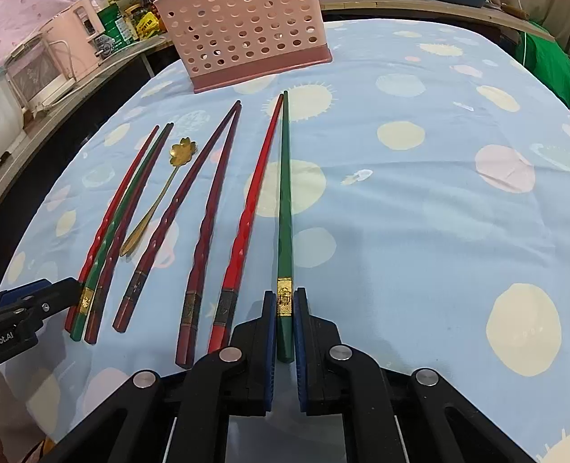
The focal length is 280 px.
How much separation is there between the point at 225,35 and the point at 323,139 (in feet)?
0.642

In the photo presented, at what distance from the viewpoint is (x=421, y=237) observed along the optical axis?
0.130 meters

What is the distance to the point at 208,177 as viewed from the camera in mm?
200

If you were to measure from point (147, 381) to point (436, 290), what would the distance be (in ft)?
0.388

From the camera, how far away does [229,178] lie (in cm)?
19.3

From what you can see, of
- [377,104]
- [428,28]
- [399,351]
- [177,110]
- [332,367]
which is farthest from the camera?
[428,28]

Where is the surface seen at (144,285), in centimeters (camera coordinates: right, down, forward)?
(-8.6, 3.3, 15.4)

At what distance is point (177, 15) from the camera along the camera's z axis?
0.234 m

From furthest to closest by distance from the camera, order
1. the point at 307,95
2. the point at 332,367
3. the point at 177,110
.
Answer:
1. the point at 177,110
2. the point at 307,95
3. the point at 332,367

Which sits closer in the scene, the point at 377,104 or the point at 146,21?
the point at 377,104

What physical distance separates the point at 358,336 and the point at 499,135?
18.2cm

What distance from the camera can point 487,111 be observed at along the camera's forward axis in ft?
0.571

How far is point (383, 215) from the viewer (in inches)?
5.64

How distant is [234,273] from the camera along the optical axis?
141mm

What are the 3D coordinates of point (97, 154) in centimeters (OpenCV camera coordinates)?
(-24.9, -10.2, 29.9)

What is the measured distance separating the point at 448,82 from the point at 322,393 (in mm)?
283

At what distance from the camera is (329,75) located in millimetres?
256

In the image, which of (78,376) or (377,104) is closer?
(78,376)

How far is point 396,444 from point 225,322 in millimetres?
99

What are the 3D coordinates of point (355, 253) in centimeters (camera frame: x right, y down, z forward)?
(3.5, 1.1, 13.4)

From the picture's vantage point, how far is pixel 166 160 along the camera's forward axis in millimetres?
233

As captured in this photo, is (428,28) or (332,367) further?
(428,28)

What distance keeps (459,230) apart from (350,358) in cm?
9.8
